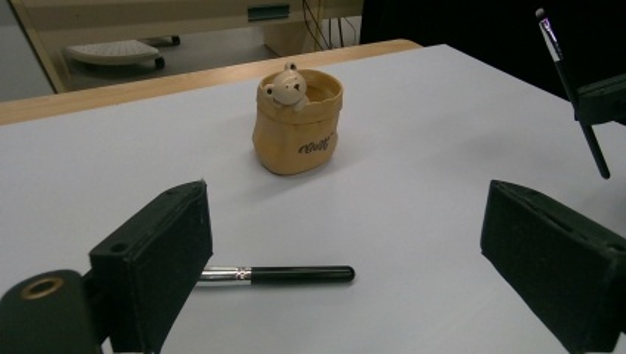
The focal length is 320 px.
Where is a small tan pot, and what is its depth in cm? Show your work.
Position in the image: (294, 136)
Edges: (257, 118), (335, 126)
Apparent size = sqrt((335 - 257)**2 + (126 - 118)**2) = 78 px
Physical size ~ 7.1 cm
Depth = focal length * physical size / apparent size = 320 * 7.1 / 78 = 29.1 cm
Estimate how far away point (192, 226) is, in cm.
8.3
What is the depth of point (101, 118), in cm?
35.7
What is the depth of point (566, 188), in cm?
33.6
